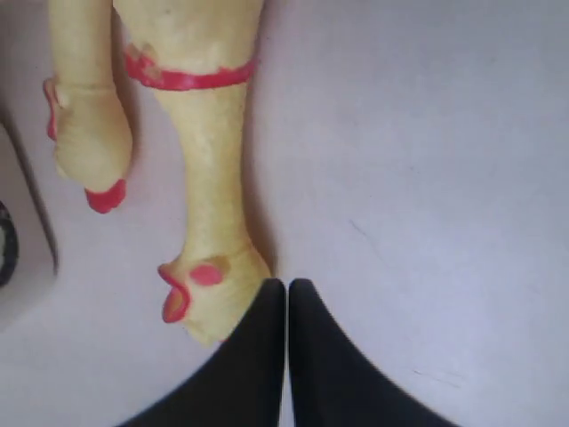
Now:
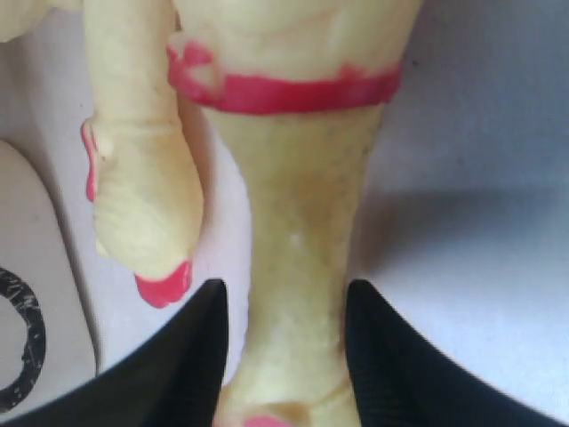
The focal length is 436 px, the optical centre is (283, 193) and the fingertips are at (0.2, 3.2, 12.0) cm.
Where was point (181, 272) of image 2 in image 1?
[118, 187]
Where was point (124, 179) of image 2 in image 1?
[77, 122]
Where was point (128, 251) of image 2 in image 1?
[81, 171]
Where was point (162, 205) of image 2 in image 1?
[105, 141]
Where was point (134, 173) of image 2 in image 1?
[85, 119]
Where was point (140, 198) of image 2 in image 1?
[90, 136]
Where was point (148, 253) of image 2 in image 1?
[96, 173]
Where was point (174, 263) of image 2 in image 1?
[114, 180]
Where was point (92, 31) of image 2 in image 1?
[53, 24]
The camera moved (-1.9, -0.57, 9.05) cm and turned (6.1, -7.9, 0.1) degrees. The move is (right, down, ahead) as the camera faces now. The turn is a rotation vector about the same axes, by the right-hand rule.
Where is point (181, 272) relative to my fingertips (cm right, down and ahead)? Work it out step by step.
Same point in image 1: (118, 187)
Lens distortion: small
With the camera's turn undone = (118, 187) rotated by (-6.1, 7.9, -0.1) degrees = (183, 233)
Disparity in y = 233 - 272 = -39 px
Pixels from centre = 233 - 193 = 40 px
Depth = (focal length * move down - pixels from centre * move ahead) / disparity = (436 * (-0.57) - 40 * 9.05) / (-39) = (-248.52 - 362) / (-39) = -610.52 / (-39) = 15.7 cm
Right of the camera = (x - centre x) * depth / focal length = (181 - 283) * 15.7 / 436 = -3.7 cm
Down from the camera = (y - centre y) * depth / focal length = (272 - 193) * 15.7 / 436 = 2.8 cm
Offset = (right, down, depth) - fingertips = (-3.7, 2.8, 15.7) - (0.2, 3.2, 12.0) = (-3.9, -0.4, 3.7) cm
Would closing now pinch that exact spot? no
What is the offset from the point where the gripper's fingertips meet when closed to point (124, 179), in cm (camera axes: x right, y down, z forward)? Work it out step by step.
Same point in image 1: (77, 122)
Lens distortion: small, but there's too little parallax to triangulate reliably
Estimated depth ≈ 14.3 cm
Right of the camera = (x - centre x) * depth / focal length = (124 - 283) * 14.3 / 436 = -5.2 cm
Down from the camera = (y - centre y) * depth / focal length = (179 - 193) * 14.3 / 436 = -0.5 cm
Offset = (right, down, depth) - fingertips = (-5.2, -0.5, 14.3) - (0.2, 3.2, 12.0) = (-5.4, -3.7, 2.3) cm
Would closing now pinch that exact spot? no
